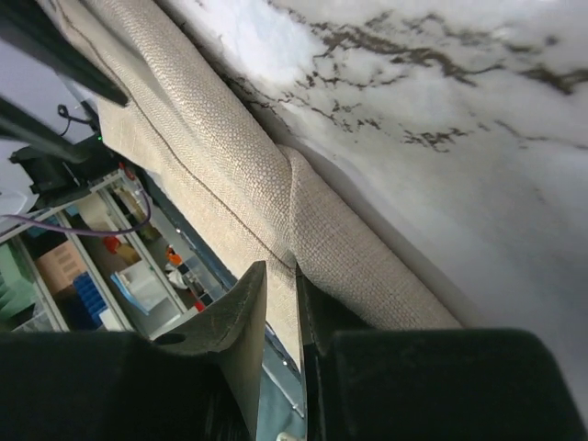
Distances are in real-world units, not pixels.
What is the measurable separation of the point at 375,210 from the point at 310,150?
0.081 ft

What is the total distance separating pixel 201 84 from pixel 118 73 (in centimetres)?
8.7

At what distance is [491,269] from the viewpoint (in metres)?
0.070

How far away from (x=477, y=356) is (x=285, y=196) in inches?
2.88

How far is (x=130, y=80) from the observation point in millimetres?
162

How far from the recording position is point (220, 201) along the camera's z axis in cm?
16.5

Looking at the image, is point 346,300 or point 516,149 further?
point 346,300

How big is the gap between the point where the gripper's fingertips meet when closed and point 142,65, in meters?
0.106

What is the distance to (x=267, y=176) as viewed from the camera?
10.2cm

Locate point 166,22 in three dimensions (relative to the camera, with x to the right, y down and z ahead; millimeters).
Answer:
(-42, -65, 116)

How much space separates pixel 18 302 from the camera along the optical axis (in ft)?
7.599

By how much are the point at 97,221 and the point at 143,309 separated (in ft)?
2.453

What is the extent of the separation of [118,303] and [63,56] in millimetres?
2529

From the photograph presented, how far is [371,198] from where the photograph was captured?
0.293ft

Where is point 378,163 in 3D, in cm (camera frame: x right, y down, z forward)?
(1.8, -1.3, 7.9)

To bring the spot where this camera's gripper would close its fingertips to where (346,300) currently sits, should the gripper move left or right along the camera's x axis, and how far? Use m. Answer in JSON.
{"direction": "right", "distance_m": 0.019}

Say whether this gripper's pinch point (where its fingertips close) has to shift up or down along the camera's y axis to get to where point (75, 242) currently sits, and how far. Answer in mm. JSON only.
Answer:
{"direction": "down", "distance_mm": 118}

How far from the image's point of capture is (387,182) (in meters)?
0.081

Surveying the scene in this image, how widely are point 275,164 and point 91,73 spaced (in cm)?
8.1

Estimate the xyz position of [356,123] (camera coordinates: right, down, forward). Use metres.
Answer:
(0.013, -0.021, 0.077)

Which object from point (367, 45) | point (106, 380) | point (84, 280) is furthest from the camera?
point (84, 280)

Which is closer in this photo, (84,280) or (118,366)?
(118,366)

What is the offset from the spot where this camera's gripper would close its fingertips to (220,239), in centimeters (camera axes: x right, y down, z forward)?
(-3.4, -1.1, 4.5)

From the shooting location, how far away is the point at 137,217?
2634mm

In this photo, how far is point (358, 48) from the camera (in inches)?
2.53

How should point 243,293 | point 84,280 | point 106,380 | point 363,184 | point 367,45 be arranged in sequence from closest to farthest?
point 106,380, point 367,45, point 363,184, point 243,293, point 84,280

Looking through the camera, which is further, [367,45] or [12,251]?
[12,251]
